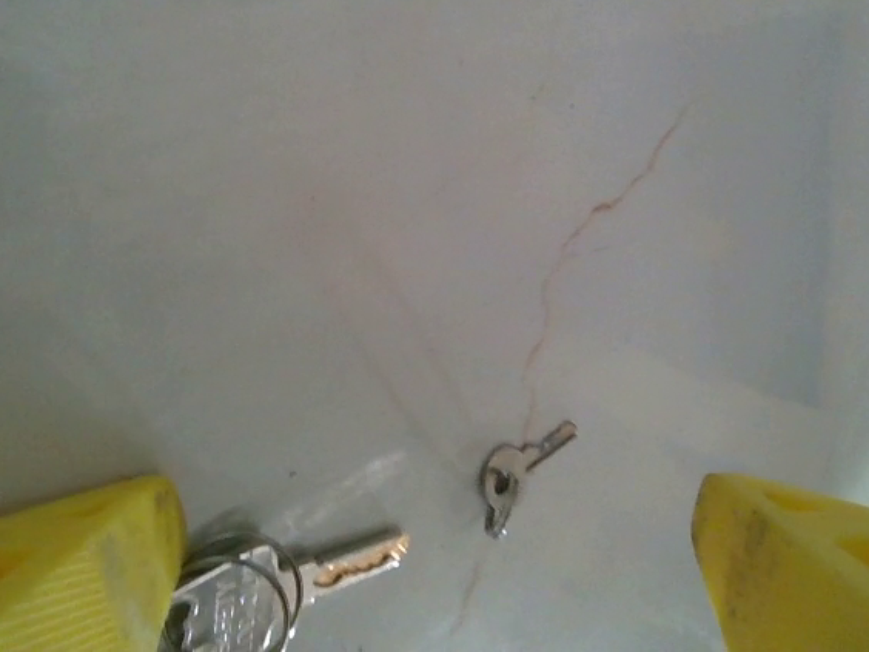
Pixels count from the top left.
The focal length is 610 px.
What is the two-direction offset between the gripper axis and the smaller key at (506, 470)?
17 mm to the right and 31 mm down.

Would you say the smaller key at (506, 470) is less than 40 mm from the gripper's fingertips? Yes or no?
No.

